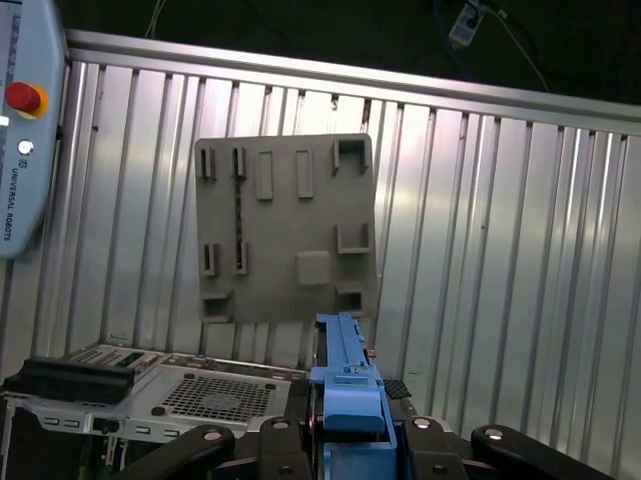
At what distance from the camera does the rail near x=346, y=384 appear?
12.9 cm
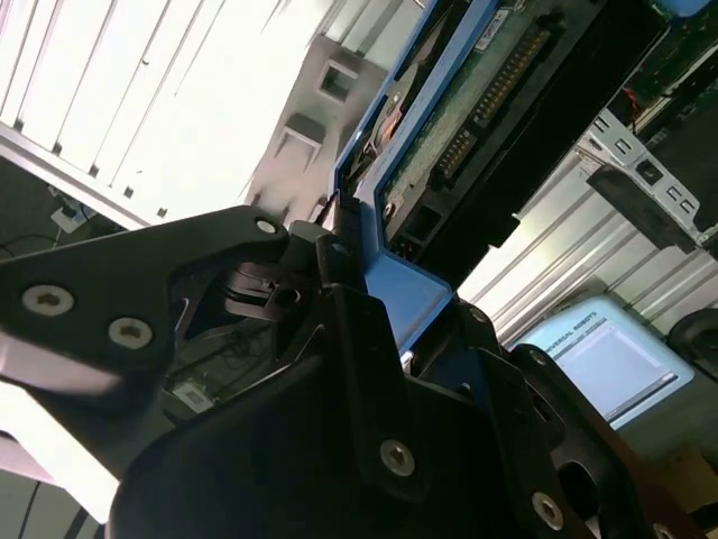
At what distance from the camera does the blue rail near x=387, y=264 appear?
12.3 cm
